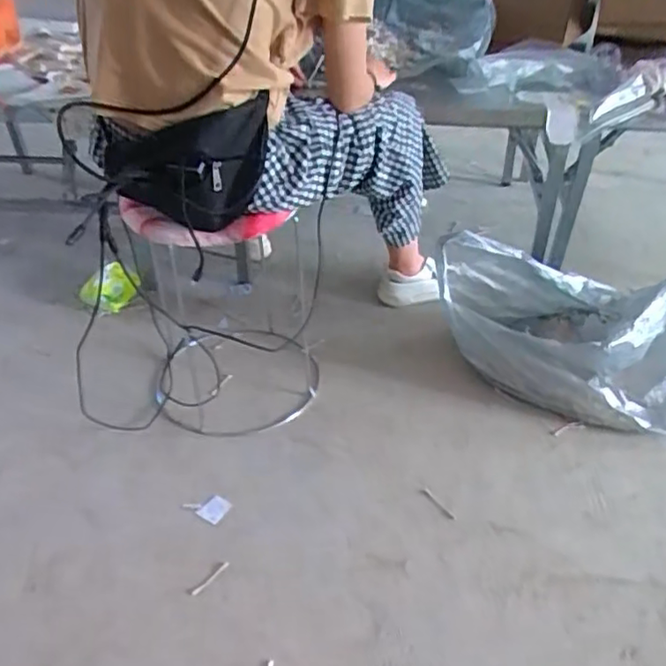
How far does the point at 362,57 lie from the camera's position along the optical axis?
112.0cm

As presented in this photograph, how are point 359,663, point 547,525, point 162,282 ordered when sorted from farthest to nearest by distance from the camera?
point 162,282 > point 547,525 > point 359,663

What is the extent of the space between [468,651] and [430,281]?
2.859 ft

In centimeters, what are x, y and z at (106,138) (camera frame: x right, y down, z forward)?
(-33.8, -28.9, 94.0)

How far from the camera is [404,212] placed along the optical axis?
1319mm

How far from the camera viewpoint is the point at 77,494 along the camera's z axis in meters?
1.09

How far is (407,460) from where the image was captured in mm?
1147

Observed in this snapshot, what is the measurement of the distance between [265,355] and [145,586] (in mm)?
576

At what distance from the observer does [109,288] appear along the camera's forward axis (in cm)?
154.3

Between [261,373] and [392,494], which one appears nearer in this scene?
[392,494]

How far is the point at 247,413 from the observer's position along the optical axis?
126.7cm

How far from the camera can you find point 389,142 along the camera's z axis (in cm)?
114.8

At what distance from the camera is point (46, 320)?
59.92 inches

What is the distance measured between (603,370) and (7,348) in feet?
4.49

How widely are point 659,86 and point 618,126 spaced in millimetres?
115

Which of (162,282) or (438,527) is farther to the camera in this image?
(162,282)

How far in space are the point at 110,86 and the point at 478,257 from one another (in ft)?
2.50

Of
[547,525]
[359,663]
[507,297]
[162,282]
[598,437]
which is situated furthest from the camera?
[162,282]

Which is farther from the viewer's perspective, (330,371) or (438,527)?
(330,371)

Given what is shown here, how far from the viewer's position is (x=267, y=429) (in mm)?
1219

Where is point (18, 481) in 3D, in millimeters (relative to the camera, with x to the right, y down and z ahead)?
(-593, 280, 1140)

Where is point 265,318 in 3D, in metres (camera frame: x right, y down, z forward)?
(-0.169, -0.033, 1.542)

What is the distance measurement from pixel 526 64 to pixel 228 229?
2.535 ft
